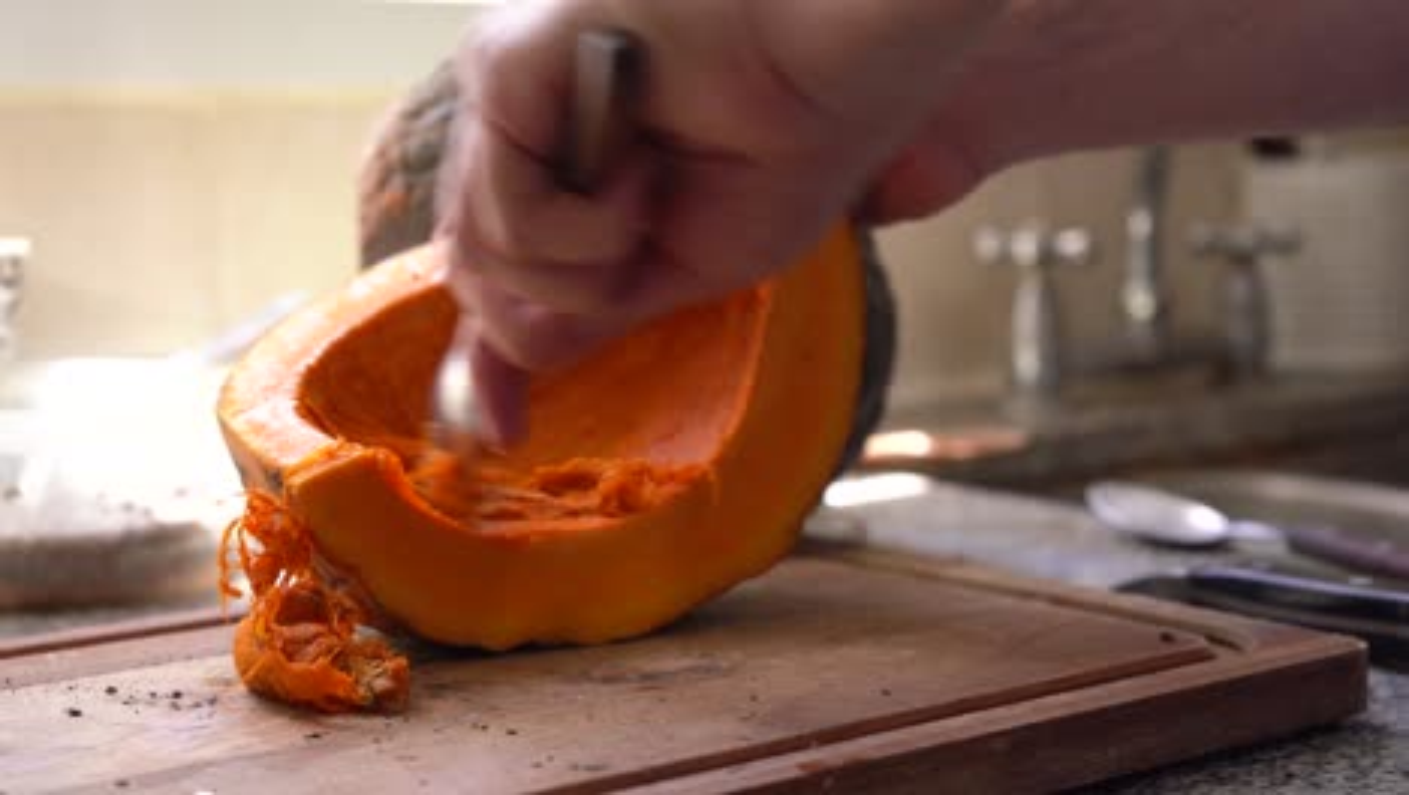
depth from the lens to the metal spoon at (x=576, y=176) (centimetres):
92
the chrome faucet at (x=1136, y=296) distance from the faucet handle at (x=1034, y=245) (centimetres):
18
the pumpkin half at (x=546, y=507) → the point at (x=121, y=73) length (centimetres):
61
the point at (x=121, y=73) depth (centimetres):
170
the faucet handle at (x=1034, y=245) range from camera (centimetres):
227
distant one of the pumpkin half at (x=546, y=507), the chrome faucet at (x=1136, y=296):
chrome faucet
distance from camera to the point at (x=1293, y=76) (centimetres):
122
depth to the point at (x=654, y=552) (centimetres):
118
